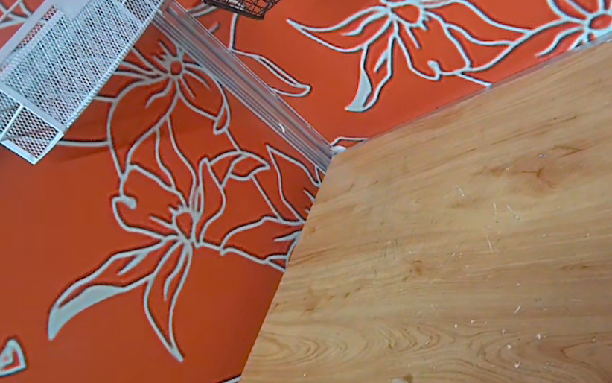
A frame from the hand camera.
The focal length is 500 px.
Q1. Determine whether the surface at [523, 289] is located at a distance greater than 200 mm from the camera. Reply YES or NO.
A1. YES

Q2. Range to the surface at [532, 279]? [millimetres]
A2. 417 mm

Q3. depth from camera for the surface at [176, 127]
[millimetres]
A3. 794 mm

